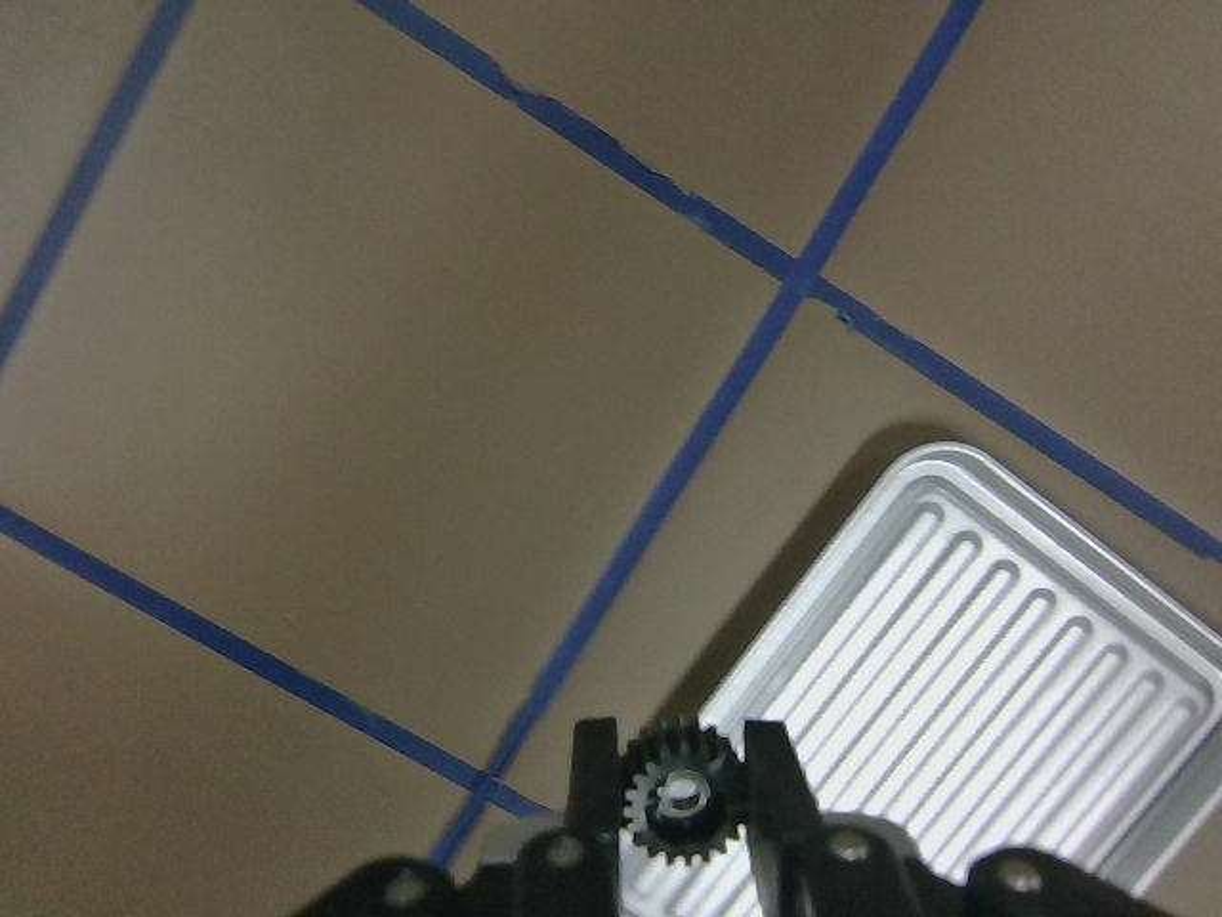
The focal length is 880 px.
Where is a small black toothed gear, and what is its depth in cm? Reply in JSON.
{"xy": [673, 753], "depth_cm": 14.9}
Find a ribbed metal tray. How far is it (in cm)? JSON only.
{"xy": [982, 682], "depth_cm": 35.5}
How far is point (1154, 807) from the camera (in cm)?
36.7
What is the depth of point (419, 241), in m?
0.33
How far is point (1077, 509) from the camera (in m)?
0.35
